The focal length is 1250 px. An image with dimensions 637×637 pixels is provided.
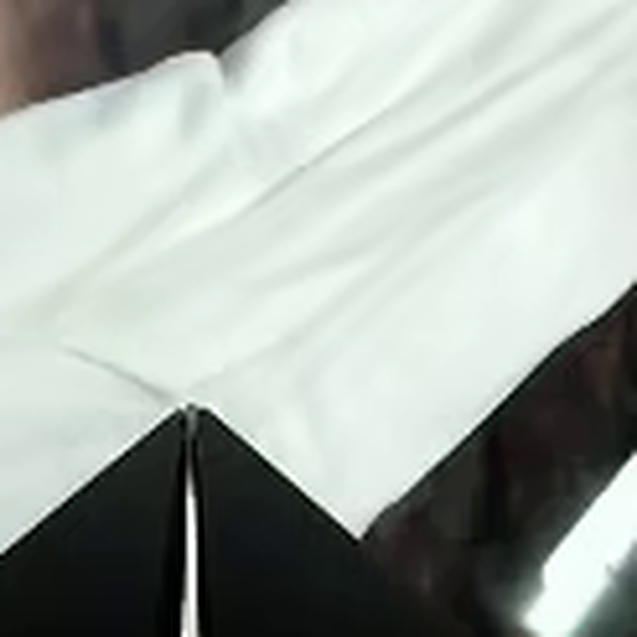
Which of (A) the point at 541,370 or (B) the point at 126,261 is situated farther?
(A) the point at 541,370

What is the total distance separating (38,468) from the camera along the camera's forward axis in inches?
13.49

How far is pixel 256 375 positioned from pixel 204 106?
9.0cm

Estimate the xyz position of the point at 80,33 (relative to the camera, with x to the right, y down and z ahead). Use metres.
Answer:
(-0.075, -0.091, 0.388)

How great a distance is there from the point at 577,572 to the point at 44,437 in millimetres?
302

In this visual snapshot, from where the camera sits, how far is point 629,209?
0.606 metres

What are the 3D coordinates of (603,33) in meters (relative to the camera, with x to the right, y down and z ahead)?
(0.133, -0.134, 0.597)

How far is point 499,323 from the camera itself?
1.720 ft

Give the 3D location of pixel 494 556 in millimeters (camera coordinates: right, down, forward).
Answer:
(71, 97, 523)

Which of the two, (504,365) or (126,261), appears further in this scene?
(504,365)

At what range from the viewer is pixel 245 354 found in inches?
16.17

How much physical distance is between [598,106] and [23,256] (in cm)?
33.8

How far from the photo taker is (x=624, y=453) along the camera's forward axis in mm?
607

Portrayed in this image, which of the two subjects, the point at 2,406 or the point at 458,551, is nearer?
the point at 2,406

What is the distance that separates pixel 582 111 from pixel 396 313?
0.171 meters

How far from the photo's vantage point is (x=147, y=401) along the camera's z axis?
376mm

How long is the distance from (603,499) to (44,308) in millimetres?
327

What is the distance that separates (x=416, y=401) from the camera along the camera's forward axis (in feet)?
1.568

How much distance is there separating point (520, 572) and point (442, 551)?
0.052m

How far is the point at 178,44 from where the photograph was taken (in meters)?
0.419

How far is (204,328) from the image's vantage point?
39.5 cm
